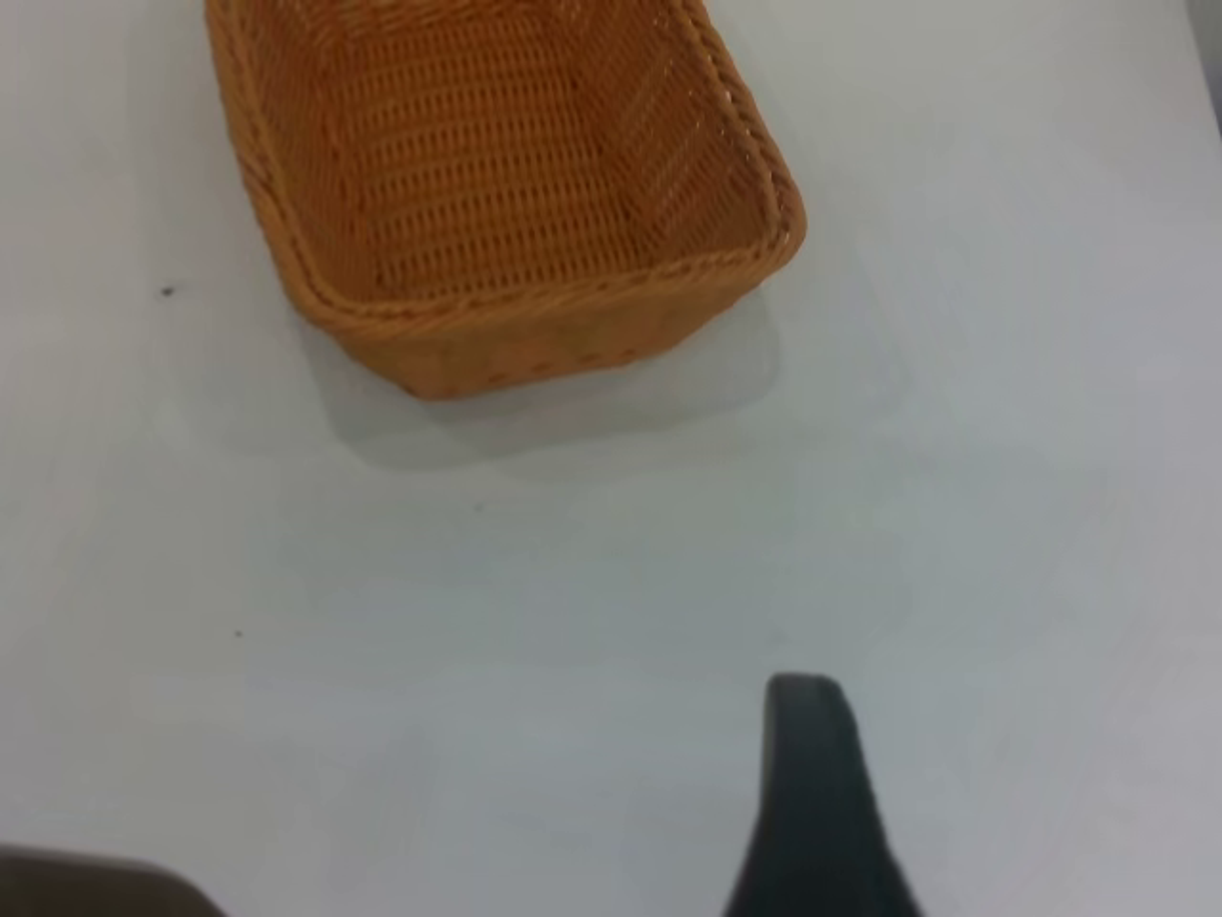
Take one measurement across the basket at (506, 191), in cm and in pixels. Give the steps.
Actual size ≈ 20.6 cm
Edges: (252, 199), (799, 199)
Size in the image = 799 − 252 = 547 px
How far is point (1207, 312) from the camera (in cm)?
55.4
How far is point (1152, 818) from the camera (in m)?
0.43
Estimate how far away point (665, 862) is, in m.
0.41
